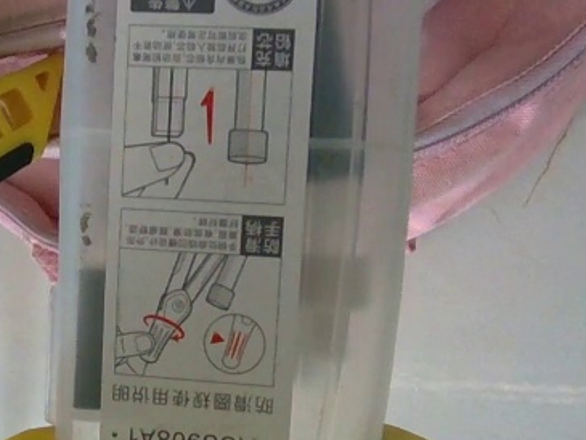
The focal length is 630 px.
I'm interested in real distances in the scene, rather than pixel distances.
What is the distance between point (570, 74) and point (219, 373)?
6.97 inches

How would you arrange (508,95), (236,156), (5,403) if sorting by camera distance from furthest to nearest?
(5,403) > (508,95) > (236,156)

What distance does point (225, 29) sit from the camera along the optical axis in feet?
0.230

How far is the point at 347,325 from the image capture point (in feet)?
0.238

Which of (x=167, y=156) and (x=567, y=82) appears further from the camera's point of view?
(x=567, y=82)

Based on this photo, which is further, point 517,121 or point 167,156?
point 517,121

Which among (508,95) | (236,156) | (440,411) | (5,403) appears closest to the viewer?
(236,156)

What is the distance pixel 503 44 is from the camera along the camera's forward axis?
0.215 meters

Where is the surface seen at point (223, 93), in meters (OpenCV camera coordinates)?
(-0.008, -0.014, 0.070)

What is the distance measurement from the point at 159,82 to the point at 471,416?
8.84 inches

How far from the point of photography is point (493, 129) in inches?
8.21

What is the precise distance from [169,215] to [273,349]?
1.9 centimetres

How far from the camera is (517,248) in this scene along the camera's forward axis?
0.236 metres

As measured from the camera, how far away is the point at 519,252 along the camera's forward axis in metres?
0.236

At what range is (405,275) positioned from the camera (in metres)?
0.255

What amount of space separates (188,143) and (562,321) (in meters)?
0.201

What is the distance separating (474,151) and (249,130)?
6.21 inches

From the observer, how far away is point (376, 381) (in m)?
0.074

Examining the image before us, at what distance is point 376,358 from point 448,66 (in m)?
0.167

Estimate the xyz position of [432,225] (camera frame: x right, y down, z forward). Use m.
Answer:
(0.050, 0.002, 0.241)

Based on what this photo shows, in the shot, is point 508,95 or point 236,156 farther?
point 508,95

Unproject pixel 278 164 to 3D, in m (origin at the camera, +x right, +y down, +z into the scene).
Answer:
(-0.002, -0.006, 0.071)

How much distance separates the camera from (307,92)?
7.1 centimetres
